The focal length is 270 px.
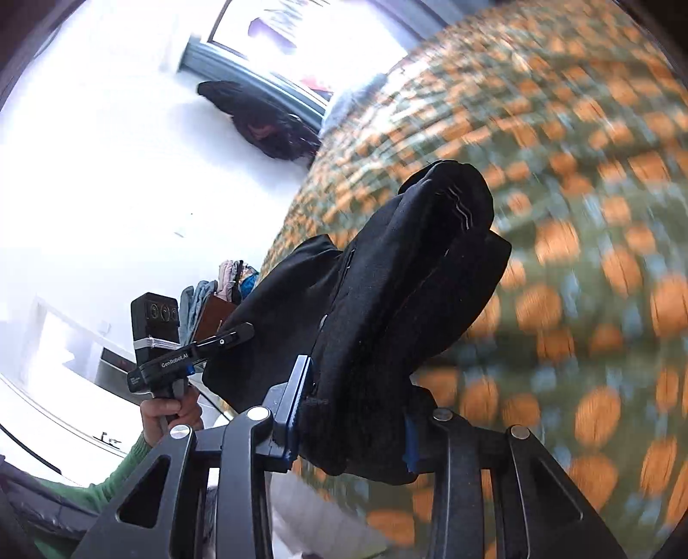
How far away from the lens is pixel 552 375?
16.3 centimetres

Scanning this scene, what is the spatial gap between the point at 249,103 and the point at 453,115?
2.41 m

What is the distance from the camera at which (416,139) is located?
0.52 metres

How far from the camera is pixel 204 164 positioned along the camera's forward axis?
2.00m

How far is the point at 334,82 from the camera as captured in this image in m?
2.44

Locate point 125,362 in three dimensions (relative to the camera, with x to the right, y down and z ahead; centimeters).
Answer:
(-174.0, 53.8, 149.1)

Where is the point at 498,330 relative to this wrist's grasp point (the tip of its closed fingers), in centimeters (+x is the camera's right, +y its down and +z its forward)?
(14.5, -0.2, 9.4)

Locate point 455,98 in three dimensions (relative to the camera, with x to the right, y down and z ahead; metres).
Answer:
(0.266, -0.478, 0.473)

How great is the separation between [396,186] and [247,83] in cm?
246.5

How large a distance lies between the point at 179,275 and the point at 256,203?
101.7 cm

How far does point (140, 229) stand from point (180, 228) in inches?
14.74

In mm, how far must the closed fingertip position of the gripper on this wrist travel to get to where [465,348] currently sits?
165

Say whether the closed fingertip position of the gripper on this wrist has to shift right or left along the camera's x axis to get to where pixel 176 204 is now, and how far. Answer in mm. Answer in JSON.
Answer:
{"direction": "left", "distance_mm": 1463}

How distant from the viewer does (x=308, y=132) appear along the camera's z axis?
7.768 feet

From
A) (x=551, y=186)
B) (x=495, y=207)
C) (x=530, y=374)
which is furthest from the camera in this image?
(x=495, y=207)

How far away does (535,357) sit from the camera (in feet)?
0.60

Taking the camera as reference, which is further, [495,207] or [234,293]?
[234,293]

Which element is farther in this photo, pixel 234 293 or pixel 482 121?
pixel 234 293

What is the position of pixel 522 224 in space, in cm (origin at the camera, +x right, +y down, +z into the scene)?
(20.0, -8.0, 24.6)

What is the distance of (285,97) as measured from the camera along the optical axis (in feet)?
6.67

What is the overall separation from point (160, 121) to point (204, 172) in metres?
0.80

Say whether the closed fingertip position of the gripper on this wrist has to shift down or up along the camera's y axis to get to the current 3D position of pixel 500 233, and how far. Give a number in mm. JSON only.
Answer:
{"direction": "up", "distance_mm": 108}

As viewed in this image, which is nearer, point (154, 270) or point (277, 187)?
point (154, 270)

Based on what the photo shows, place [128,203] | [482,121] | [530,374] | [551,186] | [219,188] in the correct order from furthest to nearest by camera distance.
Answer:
[219,188] > [128,203] > [482,121] > [551,186] > [530,374]

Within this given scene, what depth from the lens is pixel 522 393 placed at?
0.18 m

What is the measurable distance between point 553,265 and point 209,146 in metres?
2.77

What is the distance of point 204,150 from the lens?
6.531ft
